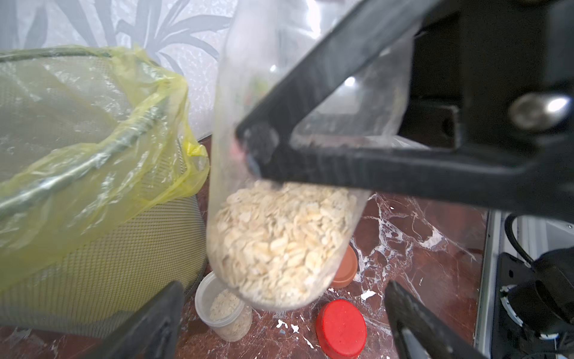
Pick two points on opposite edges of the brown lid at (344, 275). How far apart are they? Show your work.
Actual size ≈ 6.5 cm
Edge pixels: (339, 288), (355, 253)
Size in the image = √((355 − 339)² + (288 − 253)²) = 38 px
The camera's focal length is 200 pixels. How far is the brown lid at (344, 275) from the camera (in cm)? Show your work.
Depth = focal length × actual size ÷ size in the image = 200 × 6.5 ÷ 38 = 34.2 cm
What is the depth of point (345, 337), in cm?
28.0
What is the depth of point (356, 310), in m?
0.30
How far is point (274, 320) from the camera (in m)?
0.31
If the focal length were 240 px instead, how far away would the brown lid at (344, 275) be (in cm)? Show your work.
Depth = focal length × actual size ÷ size in the image = 240 × 6.5 ÷ 38 = 41.1 cm
